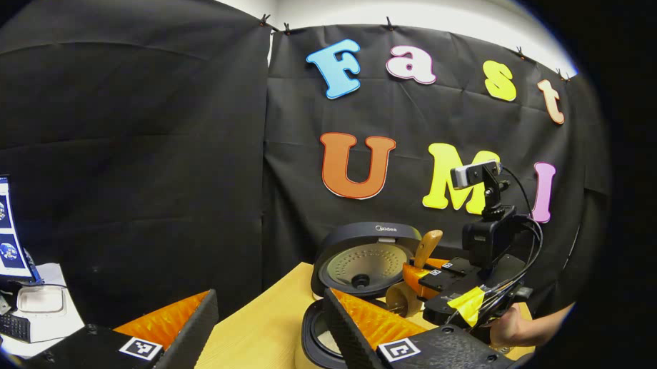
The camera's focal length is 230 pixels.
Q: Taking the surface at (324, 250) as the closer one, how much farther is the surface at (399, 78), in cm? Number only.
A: 49.2
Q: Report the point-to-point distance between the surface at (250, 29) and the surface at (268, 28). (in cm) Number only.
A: 12.8
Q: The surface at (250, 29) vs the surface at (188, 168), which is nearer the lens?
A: surface at (188, 168)
